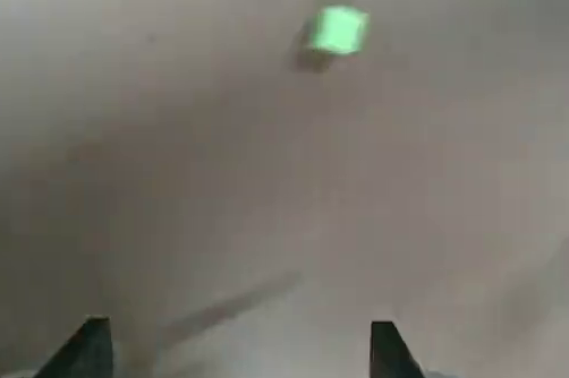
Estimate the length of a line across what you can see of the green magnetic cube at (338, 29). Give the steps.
Real size ≈ 2.5 cm
Endpoints: (333, 54), (345, 5)
Size in the image = sqrt((345 - 333)^2 + (54 - 5)^2) = 50 px
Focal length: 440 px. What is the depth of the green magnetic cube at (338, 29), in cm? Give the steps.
Distance = focal length * real size / size in the image = 440 * 2.5 / 50 = 22.0 cm
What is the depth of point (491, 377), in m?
0.344
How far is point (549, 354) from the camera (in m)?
0.354
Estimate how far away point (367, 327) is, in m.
0.305
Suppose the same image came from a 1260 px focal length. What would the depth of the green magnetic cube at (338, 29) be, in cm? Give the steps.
Distance = focal length * real size / size in the image = 1260 * 2.5 / 50 = 63.0 cm
